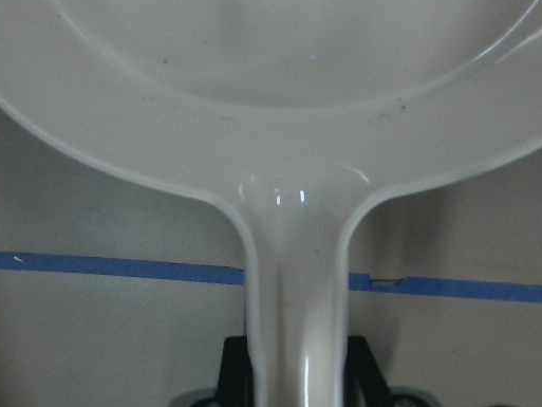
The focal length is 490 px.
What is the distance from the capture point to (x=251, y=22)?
0.606 ft

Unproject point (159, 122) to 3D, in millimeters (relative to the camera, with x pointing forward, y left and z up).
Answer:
(167, 38, 28)

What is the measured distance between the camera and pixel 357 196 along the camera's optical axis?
0.484ft

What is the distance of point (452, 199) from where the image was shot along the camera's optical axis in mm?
215

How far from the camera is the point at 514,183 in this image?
8.29 inches

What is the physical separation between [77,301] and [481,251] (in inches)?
7.77

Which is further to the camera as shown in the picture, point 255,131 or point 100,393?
point 100,393

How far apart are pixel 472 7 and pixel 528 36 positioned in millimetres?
22

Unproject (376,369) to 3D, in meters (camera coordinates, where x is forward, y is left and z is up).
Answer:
(0.137, -0.029, -0.046)

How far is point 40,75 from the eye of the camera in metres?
0.147

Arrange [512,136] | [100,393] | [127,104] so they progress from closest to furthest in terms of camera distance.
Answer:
[512,136]
[127,104]
[100,393]

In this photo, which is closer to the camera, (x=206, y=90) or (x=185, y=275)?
(x=206, y=90)

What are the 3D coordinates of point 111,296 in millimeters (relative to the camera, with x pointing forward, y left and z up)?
(247, 80, -47)

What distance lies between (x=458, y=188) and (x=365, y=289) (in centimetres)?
6.4

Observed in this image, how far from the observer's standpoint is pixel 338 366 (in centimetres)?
14.9

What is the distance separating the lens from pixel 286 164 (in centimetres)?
15.8

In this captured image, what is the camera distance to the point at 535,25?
17.2cm

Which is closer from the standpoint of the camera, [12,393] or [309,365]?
[309,365]

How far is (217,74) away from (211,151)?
0.152ft

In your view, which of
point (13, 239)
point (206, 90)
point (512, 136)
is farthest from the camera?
point (13, 239)

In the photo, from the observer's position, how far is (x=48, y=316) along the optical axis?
25.4 cm

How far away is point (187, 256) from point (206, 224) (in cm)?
2.0

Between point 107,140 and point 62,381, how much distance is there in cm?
18.7
